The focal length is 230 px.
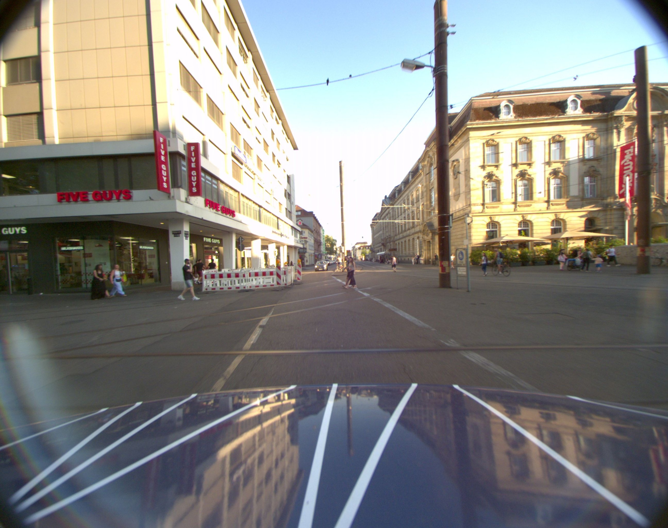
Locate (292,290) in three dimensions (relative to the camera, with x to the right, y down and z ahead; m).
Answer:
(-2.37, 1.33, 12.91)

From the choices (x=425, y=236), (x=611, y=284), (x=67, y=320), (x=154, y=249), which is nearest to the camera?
(x=67, y=320)

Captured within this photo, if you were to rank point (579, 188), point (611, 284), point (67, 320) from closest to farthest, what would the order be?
point (67, 320), point (611, 284), point (579, 188)

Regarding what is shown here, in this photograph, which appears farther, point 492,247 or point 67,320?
point 492,247

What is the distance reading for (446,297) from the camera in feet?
29.8

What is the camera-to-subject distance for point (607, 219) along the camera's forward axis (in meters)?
27.9

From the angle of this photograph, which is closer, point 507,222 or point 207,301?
point 207,301

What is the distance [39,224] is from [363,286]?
1811 cm

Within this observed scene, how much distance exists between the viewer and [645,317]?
18.4ft

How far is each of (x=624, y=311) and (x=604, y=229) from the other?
33.5 meters

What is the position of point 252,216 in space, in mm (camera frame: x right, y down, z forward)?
(-7771, -4713, 22119)

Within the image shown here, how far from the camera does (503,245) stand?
93.9ft

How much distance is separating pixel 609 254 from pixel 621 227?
14672mm

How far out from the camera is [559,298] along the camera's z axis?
7.91 meters

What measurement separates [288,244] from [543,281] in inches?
1183

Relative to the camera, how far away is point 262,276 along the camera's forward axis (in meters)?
12.7

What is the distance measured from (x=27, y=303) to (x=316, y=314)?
1435 cm

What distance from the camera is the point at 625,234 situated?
2281 cm

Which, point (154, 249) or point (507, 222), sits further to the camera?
point (507, 222)

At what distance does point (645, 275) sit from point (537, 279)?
19.1 feet

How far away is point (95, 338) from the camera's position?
18.1ft

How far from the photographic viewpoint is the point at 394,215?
2678 inches

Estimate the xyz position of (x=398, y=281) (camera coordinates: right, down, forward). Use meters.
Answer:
(4.07, 0.99, 15.23)
